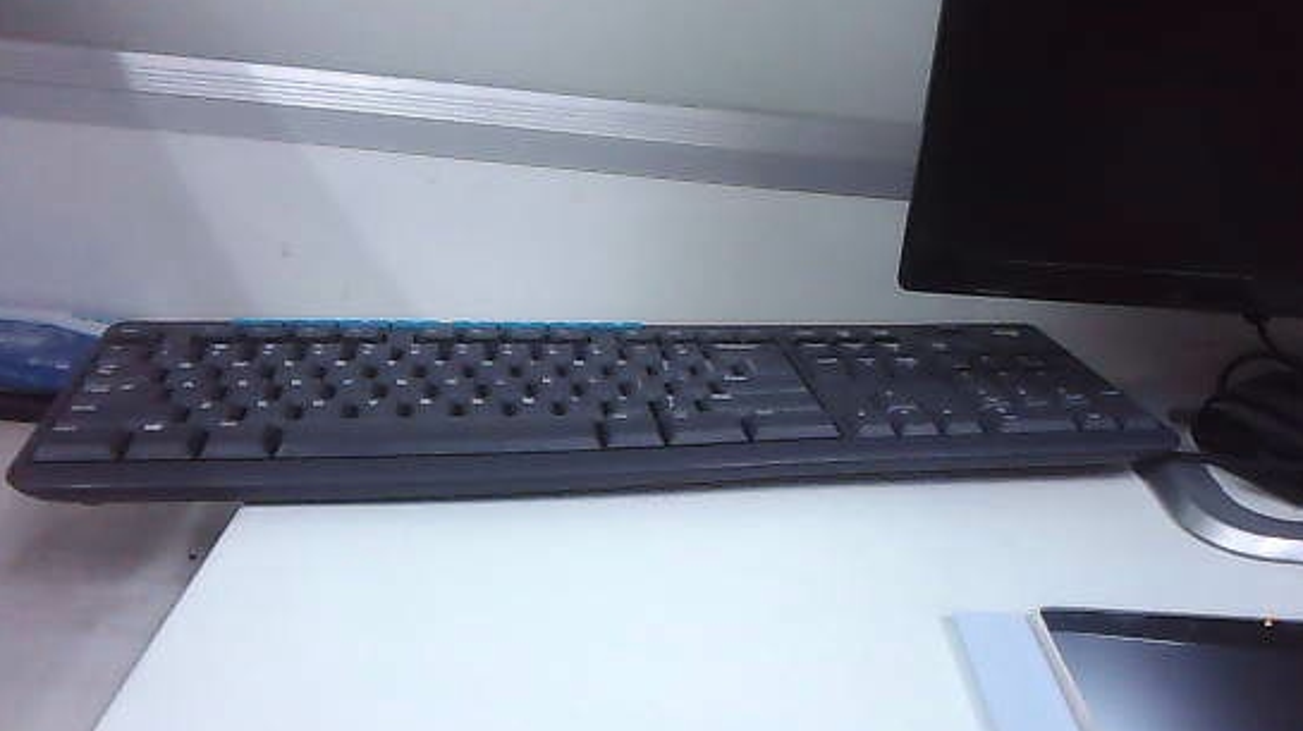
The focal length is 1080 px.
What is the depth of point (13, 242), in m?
0.554
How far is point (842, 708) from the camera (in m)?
0.316
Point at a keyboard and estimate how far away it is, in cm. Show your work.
Location: (582, 395)
Edge pixels: (49, 412), (1141, 412)
Apparent size = 1141 - 49 = 1092 px
Real size ≈ 42.9 cm
Depth = focal length · real size / apparent size = 1080 · 42.9 / 1092 = 42.4 cm
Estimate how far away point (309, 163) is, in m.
0.545
